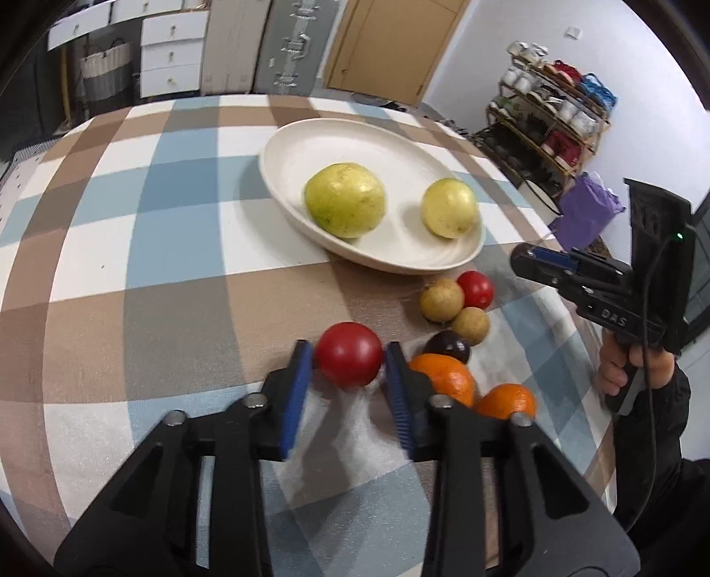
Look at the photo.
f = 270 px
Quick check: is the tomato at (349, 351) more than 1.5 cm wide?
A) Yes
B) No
A
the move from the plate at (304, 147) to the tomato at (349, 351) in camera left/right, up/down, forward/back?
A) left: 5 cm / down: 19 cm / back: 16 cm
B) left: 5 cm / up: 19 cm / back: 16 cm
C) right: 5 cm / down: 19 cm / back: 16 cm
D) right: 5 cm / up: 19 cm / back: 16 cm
C
